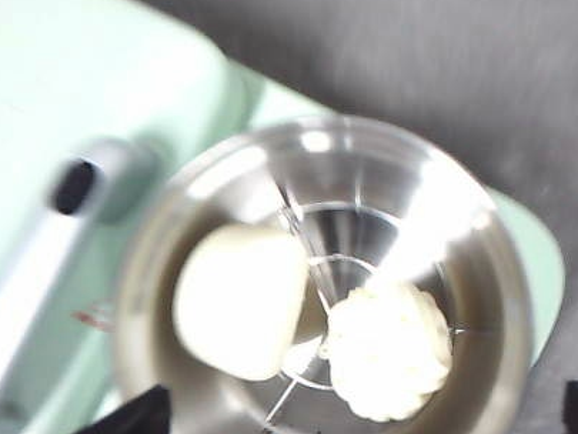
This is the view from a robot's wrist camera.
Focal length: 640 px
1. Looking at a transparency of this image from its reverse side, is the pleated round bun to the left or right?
Left.
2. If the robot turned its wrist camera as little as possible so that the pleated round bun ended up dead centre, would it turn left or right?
Right.
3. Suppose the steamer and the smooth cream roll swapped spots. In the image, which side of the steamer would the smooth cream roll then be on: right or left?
Right.
